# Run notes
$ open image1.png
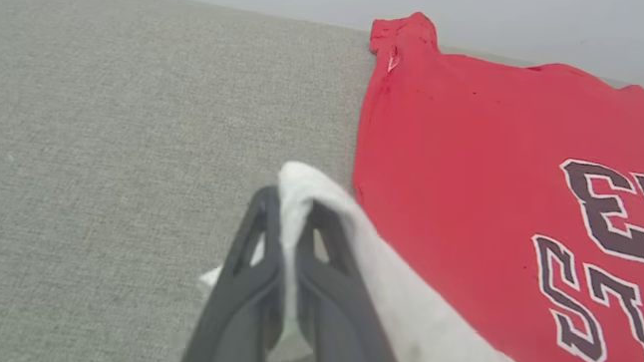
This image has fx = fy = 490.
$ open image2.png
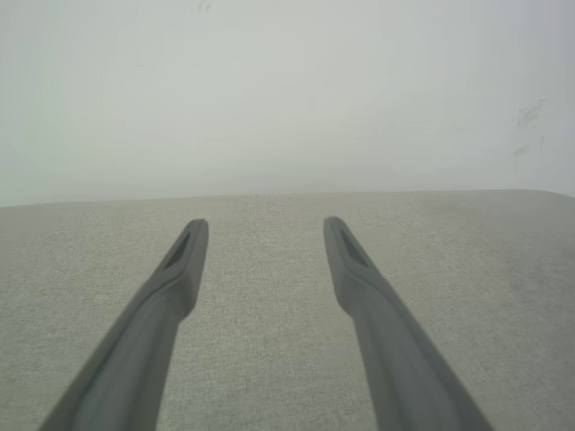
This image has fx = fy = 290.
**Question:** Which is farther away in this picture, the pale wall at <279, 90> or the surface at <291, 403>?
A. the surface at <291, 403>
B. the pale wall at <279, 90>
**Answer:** B.

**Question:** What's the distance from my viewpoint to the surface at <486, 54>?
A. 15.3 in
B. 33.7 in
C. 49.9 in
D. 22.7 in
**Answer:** D.

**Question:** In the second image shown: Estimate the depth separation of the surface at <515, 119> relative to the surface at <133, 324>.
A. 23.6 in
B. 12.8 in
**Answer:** A.

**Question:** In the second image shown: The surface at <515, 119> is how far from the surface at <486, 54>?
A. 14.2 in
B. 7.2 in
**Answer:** B.

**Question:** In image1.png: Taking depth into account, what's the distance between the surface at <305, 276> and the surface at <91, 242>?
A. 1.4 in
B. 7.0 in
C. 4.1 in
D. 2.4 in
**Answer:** B.

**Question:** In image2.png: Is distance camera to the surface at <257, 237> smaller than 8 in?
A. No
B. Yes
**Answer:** A.

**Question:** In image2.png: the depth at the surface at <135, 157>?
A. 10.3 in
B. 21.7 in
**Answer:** B.

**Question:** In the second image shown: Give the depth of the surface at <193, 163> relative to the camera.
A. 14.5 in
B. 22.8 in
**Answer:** B.

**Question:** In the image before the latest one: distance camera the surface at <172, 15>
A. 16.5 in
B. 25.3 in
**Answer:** A.

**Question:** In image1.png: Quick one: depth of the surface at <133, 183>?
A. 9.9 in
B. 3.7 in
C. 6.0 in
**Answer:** A.

